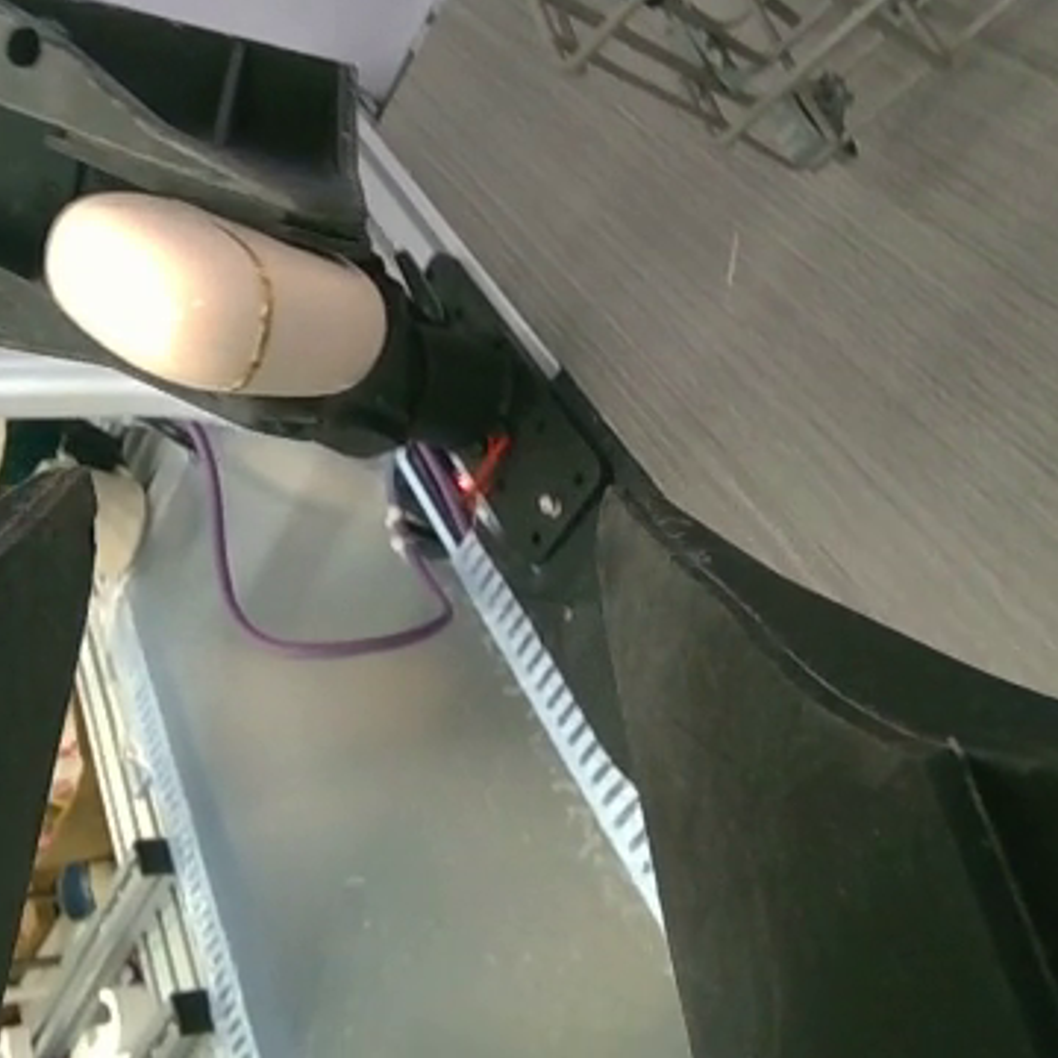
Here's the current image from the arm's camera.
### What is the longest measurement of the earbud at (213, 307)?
53 mm.

